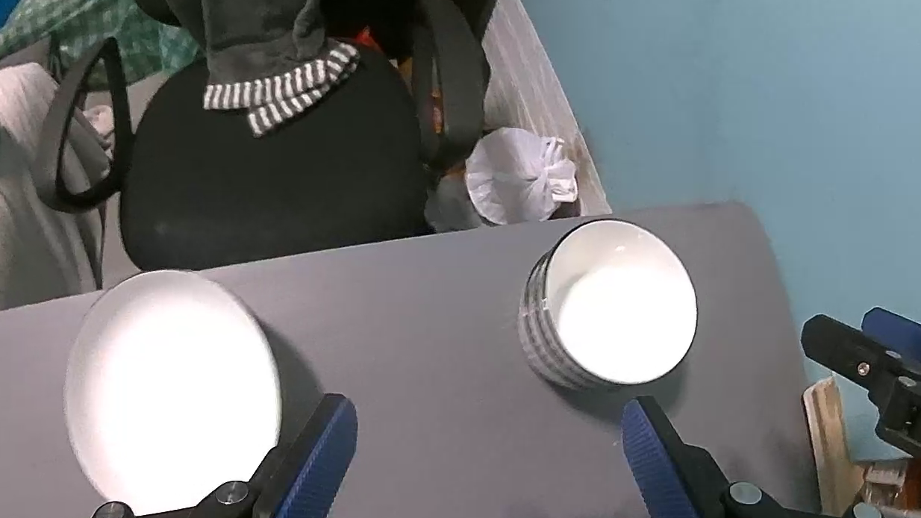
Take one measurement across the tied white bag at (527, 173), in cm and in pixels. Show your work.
True size ≈ 19.6 cm
Edges: (465, 180), (574, 168)
Size in the image = √((574 − 465)² + (180 − 168)²) = 110 px
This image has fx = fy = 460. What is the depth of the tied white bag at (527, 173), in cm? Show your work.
Distance = focal length × true size ÷ size in the image = 460 × 19.6 ÷ 110 = 82.0 cm
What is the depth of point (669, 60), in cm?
53.4
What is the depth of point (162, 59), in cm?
95.1
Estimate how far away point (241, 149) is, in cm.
56.6
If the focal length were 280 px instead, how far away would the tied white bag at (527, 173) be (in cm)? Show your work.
Distance = focal length × true size ÷ size in the image = 280 × 19.6 ÷ 110 = 49.9 cm
